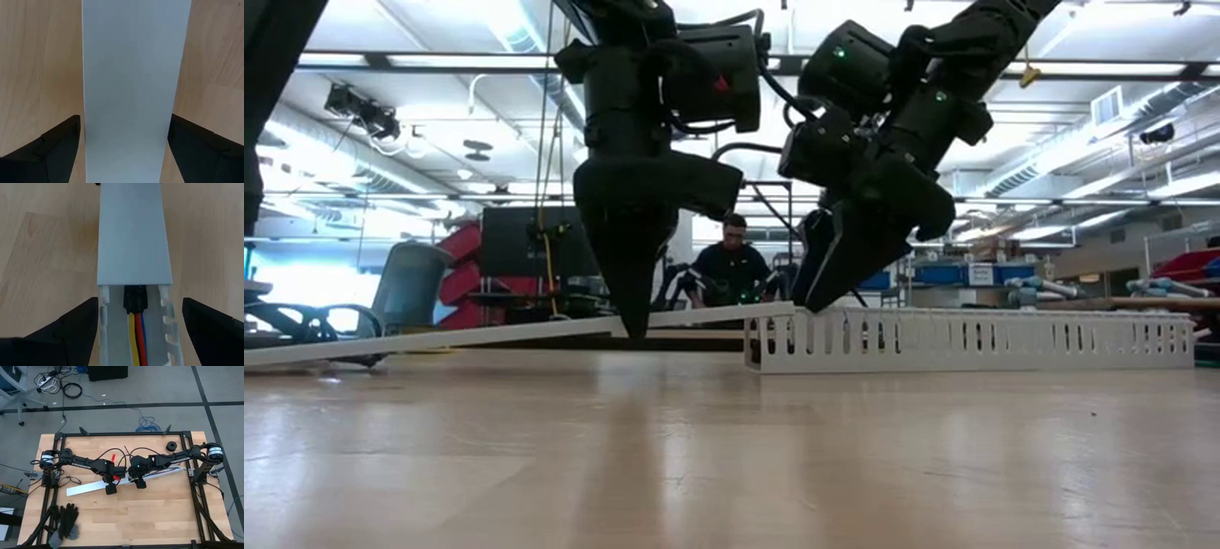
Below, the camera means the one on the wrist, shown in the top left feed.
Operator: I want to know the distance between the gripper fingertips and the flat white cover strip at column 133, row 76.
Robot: 4.0cm
